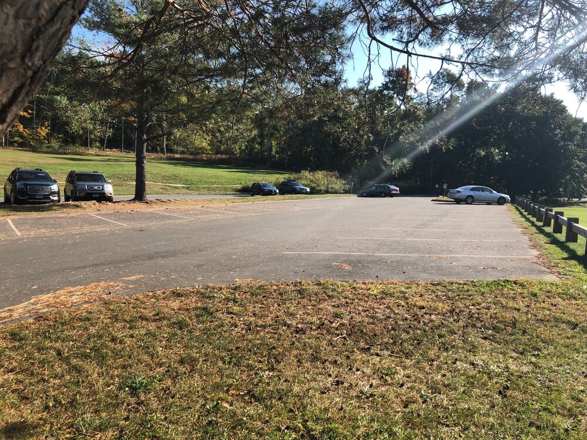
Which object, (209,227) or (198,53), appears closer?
(198,53)

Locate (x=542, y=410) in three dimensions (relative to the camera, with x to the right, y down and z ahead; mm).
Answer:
(1902, 1458, 2824)

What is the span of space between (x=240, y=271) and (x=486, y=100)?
493 centimetres

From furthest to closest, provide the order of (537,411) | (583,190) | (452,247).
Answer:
(583,190) > (452,247) > (537,411)

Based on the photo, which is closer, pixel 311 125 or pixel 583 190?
pixel 311 125

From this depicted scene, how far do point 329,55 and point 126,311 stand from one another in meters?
4.93

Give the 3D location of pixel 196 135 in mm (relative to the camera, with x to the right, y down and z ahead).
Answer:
(-4902, -4280, 18672)

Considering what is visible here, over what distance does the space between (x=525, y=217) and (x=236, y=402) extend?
71.5ft

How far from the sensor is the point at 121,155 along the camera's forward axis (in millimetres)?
68375

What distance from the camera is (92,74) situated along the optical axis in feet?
27.5

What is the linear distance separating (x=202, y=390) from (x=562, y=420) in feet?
8.97

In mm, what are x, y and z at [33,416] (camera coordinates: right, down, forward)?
(-1865, 1406, 2650)

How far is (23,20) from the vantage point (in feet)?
4.21

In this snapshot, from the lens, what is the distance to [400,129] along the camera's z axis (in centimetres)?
557

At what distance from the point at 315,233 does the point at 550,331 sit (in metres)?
8.05

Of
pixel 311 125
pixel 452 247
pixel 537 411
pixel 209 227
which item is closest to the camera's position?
pixel 537 411

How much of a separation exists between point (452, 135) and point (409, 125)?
0.87 meters

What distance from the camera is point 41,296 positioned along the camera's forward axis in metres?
5.34

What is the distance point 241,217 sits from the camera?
1591 centimetres

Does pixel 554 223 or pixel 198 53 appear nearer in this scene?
pixel 198 53

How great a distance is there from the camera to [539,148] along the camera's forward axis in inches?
1864

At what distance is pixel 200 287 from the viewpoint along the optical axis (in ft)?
19.1

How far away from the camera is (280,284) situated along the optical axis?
236 inches
